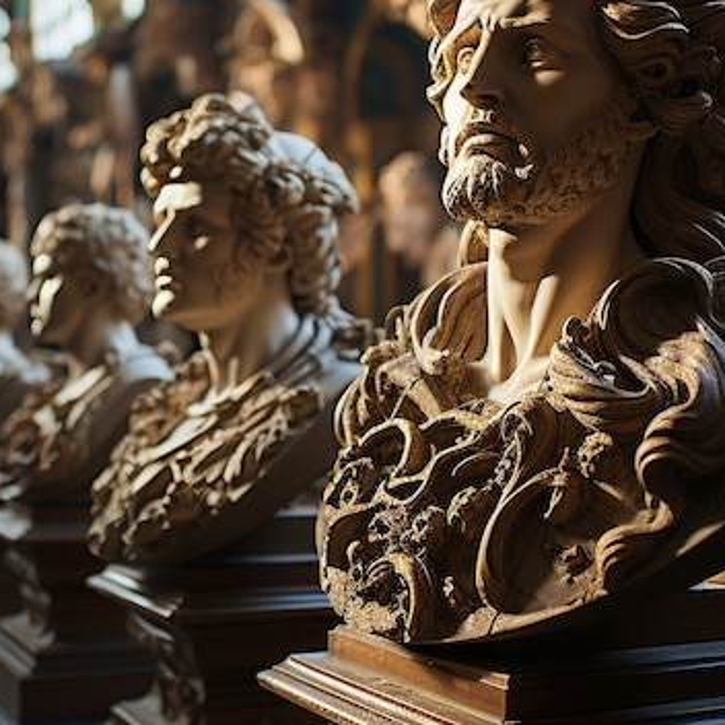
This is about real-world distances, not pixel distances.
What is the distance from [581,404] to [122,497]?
1.30 metres

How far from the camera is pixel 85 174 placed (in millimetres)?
10499

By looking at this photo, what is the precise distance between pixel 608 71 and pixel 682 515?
21.9 inches

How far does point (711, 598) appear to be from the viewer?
1648 millimetres

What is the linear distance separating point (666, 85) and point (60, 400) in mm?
2209

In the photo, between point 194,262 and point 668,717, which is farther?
point 194,262

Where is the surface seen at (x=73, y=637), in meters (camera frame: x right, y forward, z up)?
(-0.69, 3.12, -0.66)

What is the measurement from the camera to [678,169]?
166cm

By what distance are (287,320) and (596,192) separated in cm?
110

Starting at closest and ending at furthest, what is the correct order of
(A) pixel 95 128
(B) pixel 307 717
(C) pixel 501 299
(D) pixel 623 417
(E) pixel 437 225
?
(D) pixel 623 417
(C) pixel 501 299
(B) pixel 307 717
(E) pixel 437 225
(A) pixel 95 128

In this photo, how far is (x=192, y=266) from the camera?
2.52 meters

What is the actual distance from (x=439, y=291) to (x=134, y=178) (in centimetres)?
814

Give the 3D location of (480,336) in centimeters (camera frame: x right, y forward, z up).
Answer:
(17, 187, 4)

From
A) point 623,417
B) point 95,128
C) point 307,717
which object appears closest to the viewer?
point 623,417

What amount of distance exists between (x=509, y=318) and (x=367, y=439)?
0.82ft

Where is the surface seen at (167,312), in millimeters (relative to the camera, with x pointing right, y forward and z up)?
(-375, 2530, 97)

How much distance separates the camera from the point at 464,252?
6.31ft

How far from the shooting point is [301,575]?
244 cm

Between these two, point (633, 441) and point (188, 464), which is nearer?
point (633, 441)

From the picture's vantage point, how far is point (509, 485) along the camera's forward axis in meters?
1.49

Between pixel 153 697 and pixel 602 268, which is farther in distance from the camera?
pixel 153 697

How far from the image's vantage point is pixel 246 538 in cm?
245

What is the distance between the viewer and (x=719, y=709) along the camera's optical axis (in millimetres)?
1531
